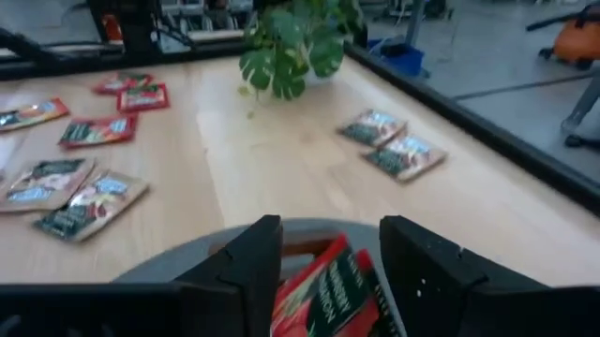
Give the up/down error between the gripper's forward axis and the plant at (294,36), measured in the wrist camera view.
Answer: Offset is 0.079 m up.
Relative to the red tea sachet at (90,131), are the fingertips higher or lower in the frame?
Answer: The fingertips are lower in the frame.
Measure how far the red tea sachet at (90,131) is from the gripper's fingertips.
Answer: 0.359 m from the fingertips.
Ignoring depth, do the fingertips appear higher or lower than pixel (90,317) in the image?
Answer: The fingertips are higher in the image.
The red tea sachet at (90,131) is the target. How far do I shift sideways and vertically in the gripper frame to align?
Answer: The gripper should go 0.258 m left and 0.026 m down.
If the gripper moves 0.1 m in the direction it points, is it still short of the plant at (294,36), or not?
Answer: Yes
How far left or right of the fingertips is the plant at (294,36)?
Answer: Close to 0.020 m left.
